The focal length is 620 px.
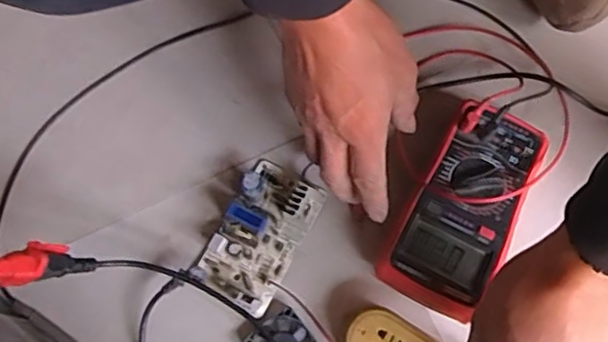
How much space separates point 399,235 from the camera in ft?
1.624

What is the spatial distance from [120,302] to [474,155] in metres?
0.329

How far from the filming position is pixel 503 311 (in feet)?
1.203

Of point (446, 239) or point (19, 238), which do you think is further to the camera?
point (19, 238)

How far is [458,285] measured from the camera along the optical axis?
0.481m

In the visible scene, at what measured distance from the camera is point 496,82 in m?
0.555

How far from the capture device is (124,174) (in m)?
0.577

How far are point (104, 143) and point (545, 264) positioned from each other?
1.344 feet

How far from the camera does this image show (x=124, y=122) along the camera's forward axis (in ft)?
1.943

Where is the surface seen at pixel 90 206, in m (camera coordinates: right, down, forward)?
(-0.191, 0.032, 0.567)

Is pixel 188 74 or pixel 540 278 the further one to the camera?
pixel 188 74

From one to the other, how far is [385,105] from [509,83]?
0.667ft

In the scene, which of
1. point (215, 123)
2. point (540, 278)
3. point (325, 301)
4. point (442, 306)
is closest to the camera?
point (540, 278)

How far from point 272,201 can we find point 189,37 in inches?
7.54

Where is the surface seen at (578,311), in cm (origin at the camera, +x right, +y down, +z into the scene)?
(15.6, 8.0, 34.7)

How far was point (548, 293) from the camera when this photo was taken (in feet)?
1.142

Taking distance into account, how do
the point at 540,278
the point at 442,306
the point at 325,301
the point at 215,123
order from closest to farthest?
the point at 540,278, the point at 442,306, the point at 325,301, the point at 215,123

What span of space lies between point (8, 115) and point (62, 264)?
197mm

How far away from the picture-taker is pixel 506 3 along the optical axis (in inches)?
24.52

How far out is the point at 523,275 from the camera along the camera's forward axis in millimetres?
365

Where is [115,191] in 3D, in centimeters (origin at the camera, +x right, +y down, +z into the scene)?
(-17.0, 1.8, 57.0)

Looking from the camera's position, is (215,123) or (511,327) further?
(215,123)

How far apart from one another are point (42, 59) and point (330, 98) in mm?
326
